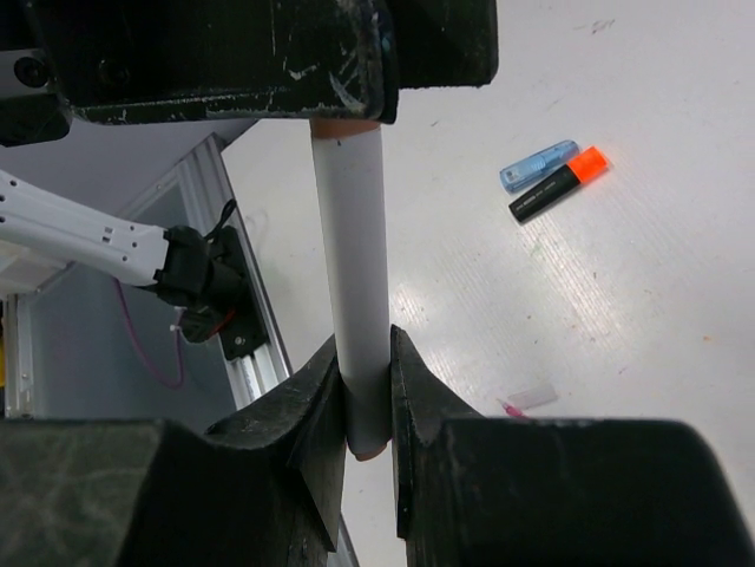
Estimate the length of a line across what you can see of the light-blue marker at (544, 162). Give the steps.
Actual size: about 8.6 cm
Opposite edges: (502, 184), (577, 146)
Size in the image = sqrt((577 - 502)^2 + (184 - 146)^2) = 84 px
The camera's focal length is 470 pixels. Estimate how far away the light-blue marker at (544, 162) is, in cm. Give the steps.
Distance from the camera = focal length * actual size / size in the image = 470 * 8.6 / 84 = 48.1 cm
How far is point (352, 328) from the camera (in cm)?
10.2
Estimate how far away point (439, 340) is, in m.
0.508
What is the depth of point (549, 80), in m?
0.537
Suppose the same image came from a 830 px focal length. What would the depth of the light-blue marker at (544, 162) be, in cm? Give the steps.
Distance from the camera = focal length * actual size / size in the image = 830 * 8.6 / 84 = 85.0 cm
